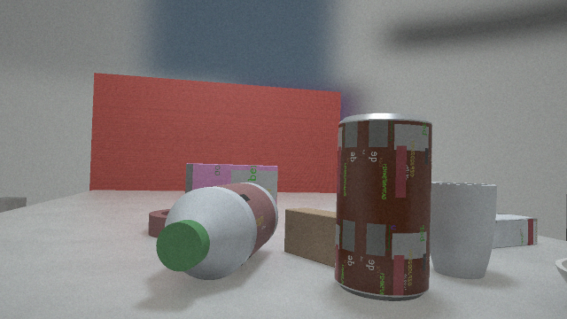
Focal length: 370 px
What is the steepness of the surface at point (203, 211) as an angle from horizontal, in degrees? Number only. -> 37
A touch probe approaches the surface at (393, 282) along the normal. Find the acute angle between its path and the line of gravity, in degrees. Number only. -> 90
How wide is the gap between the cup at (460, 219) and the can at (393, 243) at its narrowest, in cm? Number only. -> 3.0
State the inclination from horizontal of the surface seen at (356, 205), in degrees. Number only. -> 90
